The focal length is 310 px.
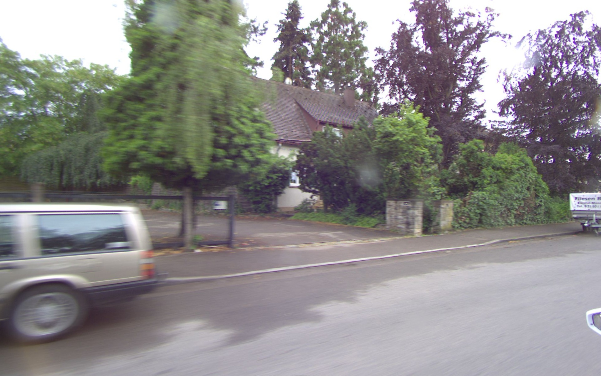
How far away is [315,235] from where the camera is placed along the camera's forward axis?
35.2 ft

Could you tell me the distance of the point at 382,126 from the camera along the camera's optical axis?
12841 mm

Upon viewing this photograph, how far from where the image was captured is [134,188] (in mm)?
27293

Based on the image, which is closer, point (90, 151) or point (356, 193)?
point (356, 193)

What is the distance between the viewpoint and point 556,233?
13.3 m

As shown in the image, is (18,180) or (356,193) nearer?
(356,193)

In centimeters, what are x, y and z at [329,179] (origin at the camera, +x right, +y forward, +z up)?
(128, 1500, 50)

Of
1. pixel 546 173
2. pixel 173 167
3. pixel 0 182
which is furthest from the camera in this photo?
pixel 0 182

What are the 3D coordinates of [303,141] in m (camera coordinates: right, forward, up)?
(0.05, 16.83, 2.56)

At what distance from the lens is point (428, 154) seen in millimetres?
15144

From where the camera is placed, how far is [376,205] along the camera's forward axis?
45.5 ft

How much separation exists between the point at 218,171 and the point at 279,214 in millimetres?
10517

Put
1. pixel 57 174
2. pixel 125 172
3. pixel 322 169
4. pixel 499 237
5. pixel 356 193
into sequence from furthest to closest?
1. pixel 57 174
2. pixel 322 169
3. pixel 356 193
4. pixel 499 237
5. pixel 125 172

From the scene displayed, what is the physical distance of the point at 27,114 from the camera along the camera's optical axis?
27910 mm

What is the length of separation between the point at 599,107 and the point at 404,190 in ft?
40.0

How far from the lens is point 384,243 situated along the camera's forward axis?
973 centimetres

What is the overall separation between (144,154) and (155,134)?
0.47m

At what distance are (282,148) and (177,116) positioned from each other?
12622mm

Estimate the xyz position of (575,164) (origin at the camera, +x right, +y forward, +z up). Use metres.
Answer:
(17.53, 19.84, 1.56)

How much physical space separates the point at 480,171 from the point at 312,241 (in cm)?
957

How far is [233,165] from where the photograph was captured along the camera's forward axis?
755 centimetres

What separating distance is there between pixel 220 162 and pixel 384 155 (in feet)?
27.2

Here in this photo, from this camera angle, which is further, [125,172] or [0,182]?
[0,182]
